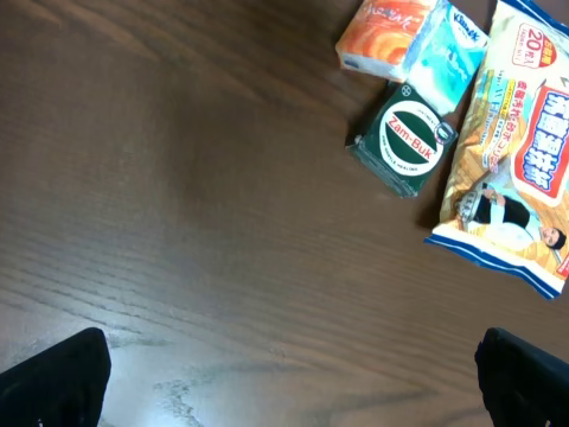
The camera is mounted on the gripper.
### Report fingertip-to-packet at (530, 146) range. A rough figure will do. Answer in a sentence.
The distance from the fingertips to the packet at (530, 146) is 293 mm.

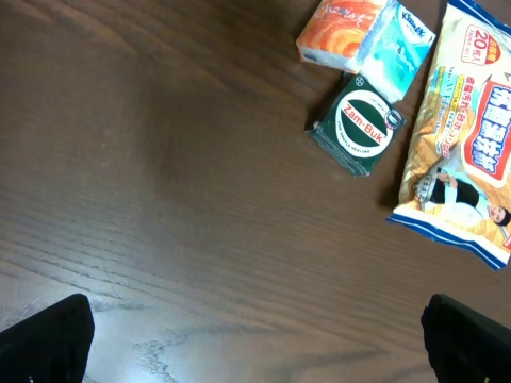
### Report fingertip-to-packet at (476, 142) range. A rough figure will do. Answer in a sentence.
The distance from the fingertips to the packet at (476, 142) is 288 mm.

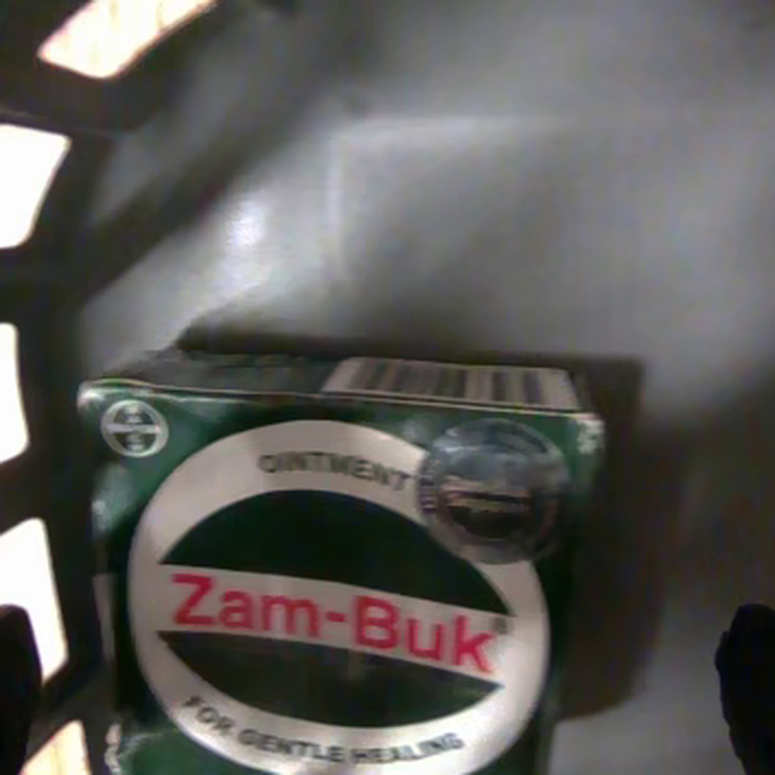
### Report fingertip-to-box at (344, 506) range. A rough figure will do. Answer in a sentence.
The distance from the fingertips to the box at (344, 506) is 20 mm.

